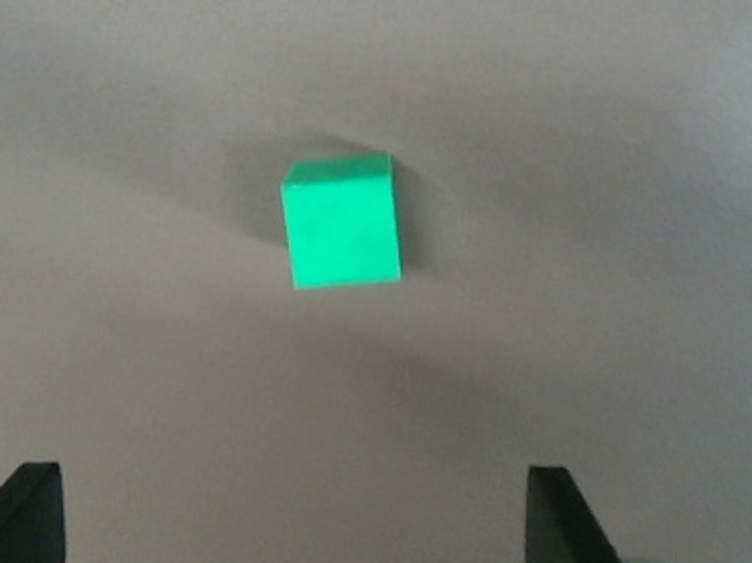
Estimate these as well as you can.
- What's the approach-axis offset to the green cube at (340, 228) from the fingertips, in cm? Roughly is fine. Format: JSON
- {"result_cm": 8}
